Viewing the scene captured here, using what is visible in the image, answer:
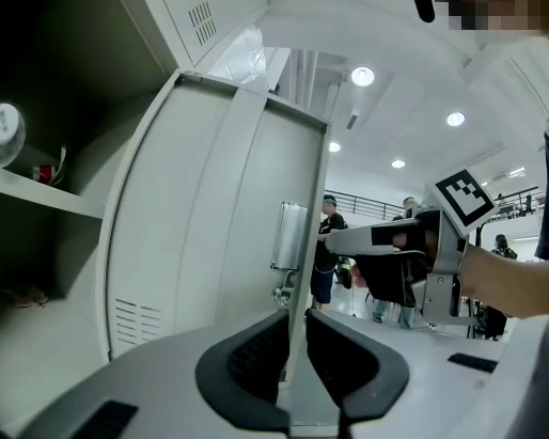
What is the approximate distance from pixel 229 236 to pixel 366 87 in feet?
16.683

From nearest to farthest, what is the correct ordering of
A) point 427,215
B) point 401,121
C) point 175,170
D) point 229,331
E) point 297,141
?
1. point 229,331
2. point 427,215
3. point 175,170
4. point 297,141
5. point 401,121

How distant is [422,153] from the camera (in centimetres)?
399.8

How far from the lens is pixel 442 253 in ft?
0.324

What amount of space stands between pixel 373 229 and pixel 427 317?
11.0 cm

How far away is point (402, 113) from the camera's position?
3.237 meters

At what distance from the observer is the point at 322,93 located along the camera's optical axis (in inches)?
153.55

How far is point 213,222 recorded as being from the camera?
0.622 feet

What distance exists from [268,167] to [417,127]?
5.770m

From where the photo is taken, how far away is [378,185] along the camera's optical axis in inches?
240.83

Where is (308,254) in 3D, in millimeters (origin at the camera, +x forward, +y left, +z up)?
(206, -44, -47)

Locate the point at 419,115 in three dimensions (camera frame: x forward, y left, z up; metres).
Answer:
(2.961, -3.774, 2.952)

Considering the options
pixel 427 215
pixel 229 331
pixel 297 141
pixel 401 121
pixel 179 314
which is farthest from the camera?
pixel 401 121

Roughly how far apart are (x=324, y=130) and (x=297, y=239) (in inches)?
7.22

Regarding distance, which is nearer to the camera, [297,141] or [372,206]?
[297,141]

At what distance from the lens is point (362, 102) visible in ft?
11.799

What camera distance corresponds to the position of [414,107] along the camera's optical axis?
2833 millimetres

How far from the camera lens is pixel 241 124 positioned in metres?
0.210

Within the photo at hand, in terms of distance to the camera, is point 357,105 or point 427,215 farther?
point 357,105

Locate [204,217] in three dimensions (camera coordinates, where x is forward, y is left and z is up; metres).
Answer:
(0.188, 0.083, 0.003)

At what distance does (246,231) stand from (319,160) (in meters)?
0.151

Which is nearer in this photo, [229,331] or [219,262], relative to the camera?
[229,331]

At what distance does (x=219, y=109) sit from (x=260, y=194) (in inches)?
5.52
